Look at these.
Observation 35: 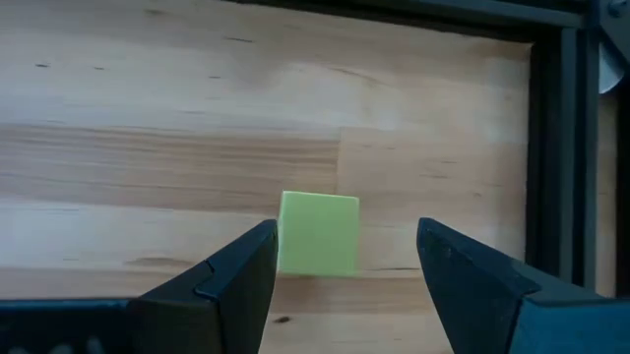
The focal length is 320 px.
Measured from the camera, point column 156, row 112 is 14 cm away.
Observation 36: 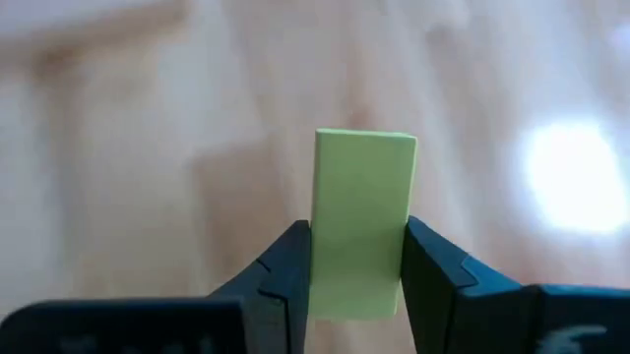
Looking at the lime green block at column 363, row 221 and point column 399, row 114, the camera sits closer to the lime green block at column 363, row 221.
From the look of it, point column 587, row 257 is 19 cm from the camera.
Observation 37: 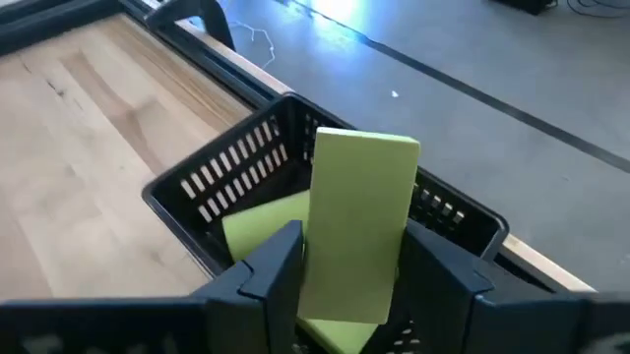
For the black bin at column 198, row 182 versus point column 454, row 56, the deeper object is point column 454, row 56.
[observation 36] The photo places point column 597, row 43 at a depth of 21 cm.
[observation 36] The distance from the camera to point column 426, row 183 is 16 cm.
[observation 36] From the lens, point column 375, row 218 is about 9 cm away.
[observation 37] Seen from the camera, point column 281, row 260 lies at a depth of 8 cm.
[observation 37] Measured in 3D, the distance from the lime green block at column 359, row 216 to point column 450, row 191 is 9 cm.
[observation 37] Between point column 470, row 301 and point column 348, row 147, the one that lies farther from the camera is point column 348, row 147.
